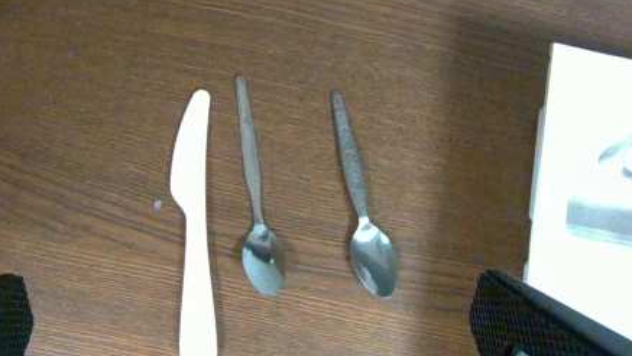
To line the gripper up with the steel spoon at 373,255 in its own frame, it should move 7.6 cm to the right and 12.8 cm down.
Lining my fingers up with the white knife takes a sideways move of 4.3 cm to the left.
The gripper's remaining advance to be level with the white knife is 19.1 cm.
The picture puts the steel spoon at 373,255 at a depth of 29.8 cm.
